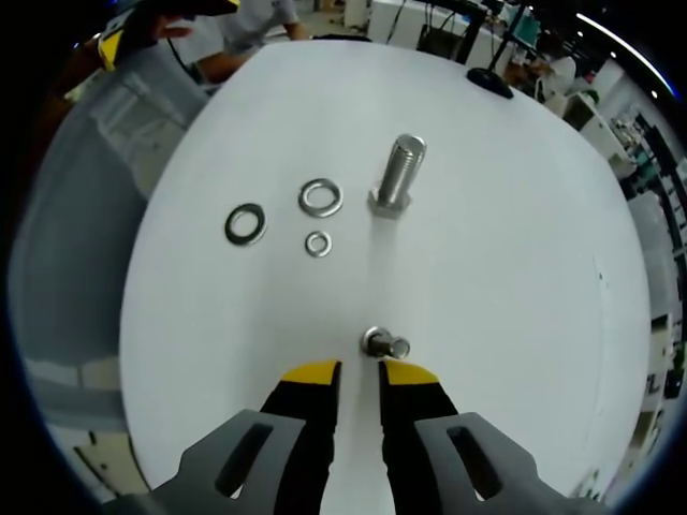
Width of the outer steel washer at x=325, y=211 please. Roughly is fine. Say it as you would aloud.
Three centimetres
